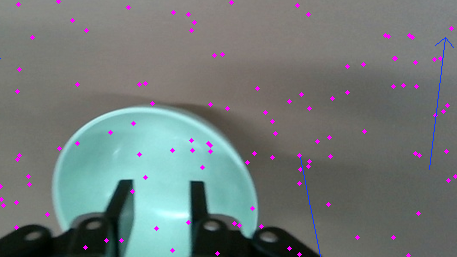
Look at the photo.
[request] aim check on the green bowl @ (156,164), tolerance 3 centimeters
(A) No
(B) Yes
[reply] (B) Yes
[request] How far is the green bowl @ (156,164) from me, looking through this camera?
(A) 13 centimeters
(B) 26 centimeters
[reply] (B) 26 centimeters
